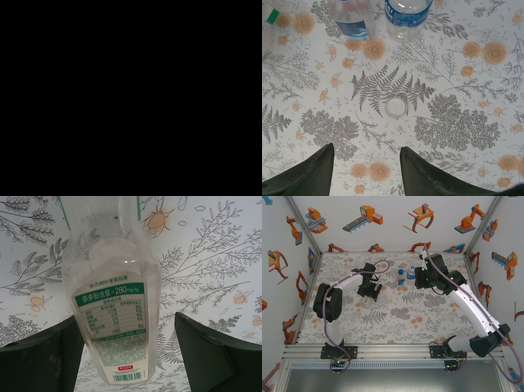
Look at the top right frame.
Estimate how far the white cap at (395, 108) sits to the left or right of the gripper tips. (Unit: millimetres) Right by 51 millimetres.
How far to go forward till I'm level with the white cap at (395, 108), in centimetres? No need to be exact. 19 centimetres.
